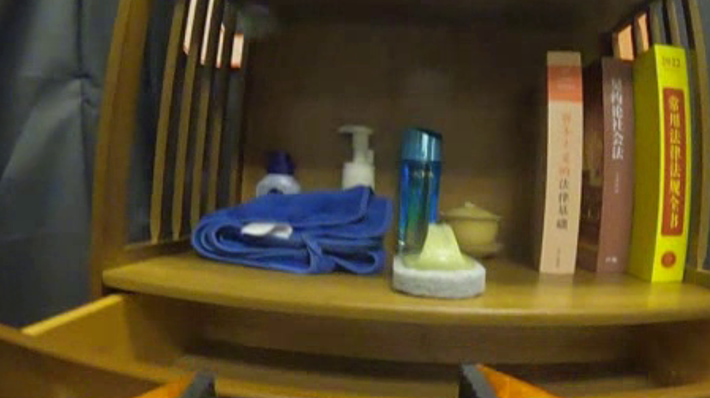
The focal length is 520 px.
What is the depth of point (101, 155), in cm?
41.4
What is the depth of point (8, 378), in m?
0.225
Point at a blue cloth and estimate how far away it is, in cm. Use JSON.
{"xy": [337, 221], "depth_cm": 51.6}
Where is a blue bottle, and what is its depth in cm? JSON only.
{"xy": [421, 142], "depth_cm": 67.3}
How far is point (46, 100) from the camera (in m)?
1.056
